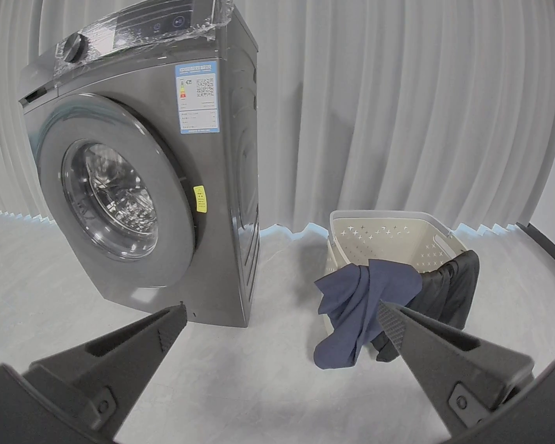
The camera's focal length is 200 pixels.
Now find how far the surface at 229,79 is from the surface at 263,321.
roughly 69 centimetres
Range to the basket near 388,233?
roughly 64 centimetres
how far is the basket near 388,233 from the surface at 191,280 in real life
roughly 62 centimetres
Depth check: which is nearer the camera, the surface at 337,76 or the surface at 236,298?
the surface at 236,298
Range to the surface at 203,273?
roughly 48 centimetres
